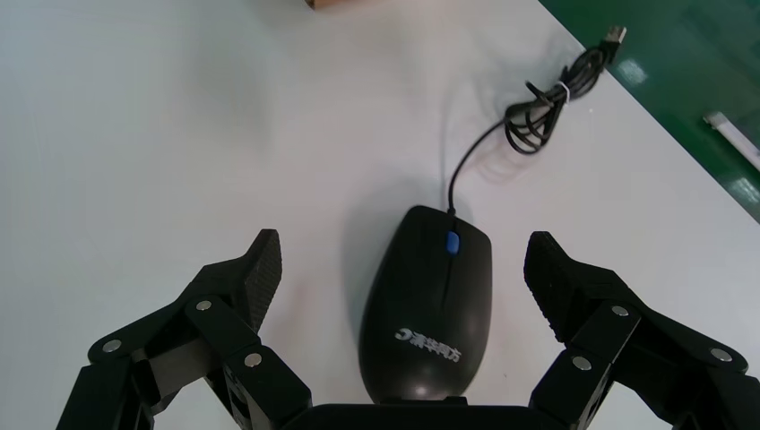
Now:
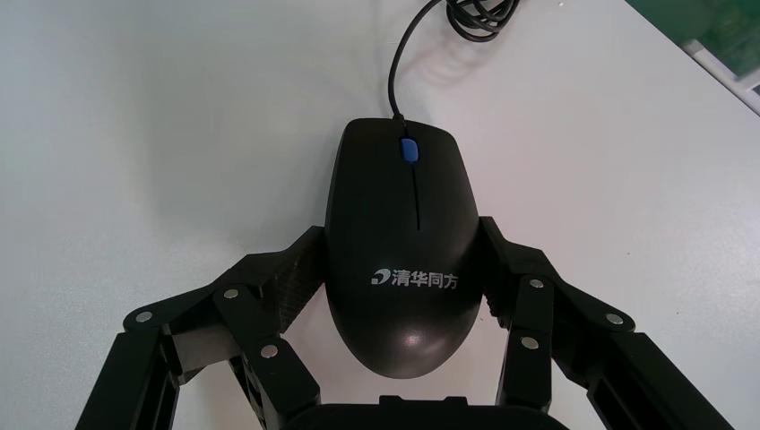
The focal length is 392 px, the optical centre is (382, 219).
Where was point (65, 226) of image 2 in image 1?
hidden
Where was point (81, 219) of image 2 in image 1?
hidden
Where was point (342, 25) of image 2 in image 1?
[420, 129]
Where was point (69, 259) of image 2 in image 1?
hidden
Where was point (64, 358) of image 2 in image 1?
hidden
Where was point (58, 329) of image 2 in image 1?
hidden
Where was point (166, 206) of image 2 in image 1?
hidden
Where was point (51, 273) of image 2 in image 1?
hidden
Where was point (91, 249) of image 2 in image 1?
hidden
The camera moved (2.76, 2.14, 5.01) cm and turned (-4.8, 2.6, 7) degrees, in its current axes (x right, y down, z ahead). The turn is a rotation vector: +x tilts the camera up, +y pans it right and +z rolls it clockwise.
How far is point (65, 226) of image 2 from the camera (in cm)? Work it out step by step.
Match in image 1: hidden, so can't triangulate
Depth by eye ≈ 15.1 cm
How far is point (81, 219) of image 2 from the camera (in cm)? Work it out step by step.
Match in image 1: hidden, so can't triangulate
Depth by eye ≈ 15.3 cm
